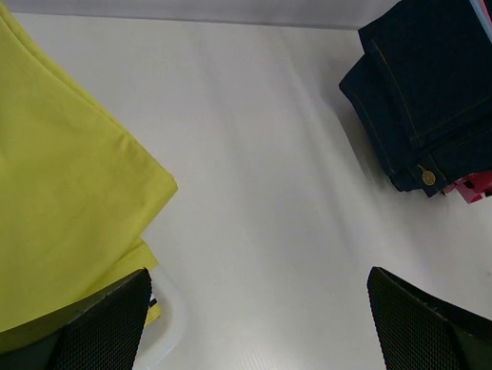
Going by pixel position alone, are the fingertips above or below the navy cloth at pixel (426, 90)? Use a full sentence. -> The fingertips appear below the navy cloth at pixel (426, 90) in the image.
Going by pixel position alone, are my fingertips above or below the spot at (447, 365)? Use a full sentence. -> The fingertips appear above the spot at (447, 365) in the image.
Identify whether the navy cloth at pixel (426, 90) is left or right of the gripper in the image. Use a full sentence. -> To reach the navy cloth at pixel (426, 90), the hand has to go right.
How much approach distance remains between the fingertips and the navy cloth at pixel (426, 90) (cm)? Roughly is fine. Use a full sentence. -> Along the tool axis, the navy cloth at pixel (426, 90) sits beyond the tool tip by 34 cm.
